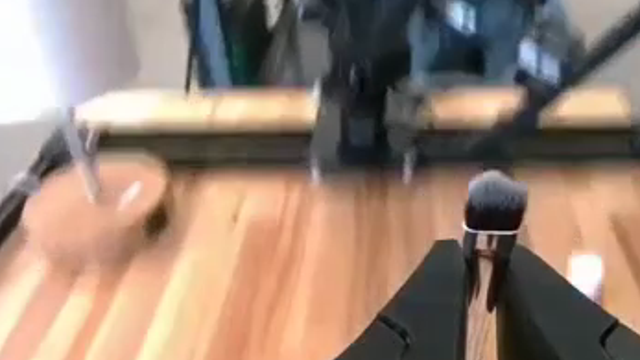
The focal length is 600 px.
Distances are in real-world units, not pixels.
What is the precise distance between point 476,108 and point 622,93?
0.214 meters

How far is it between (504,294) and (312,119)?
710 mm

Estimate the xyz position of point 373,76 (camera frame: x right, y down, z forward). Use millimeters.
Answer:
(57, -108, 625)

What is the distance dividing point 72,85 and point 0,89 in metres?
0.050

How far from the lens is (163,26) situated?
127.65 inches

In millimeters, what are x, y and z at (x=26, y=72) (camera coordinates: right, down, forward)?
(-224, -84, 511)

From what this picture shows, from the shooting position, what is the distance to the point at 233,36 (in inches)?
75.87

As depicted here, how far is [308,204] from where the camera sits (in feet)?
2.211

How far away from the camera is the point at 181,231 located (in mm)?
658

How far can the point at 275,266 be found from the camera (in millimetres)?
598

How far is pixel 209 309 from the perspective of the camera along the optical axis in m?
0.563

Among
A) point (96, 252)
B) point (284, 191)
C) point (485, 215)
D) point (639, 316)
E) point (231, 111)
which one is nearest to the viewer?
point (485, 215)

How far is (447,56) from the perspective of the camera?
0.393 metres

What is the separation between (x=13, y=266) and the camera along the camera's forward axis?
2.101 ft

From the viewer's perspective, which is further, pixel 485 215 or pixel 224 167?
pixel 224 167

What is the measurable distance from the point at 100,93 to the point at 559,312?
0.529 meters

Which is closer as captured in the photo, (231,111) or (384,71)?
(384,71)
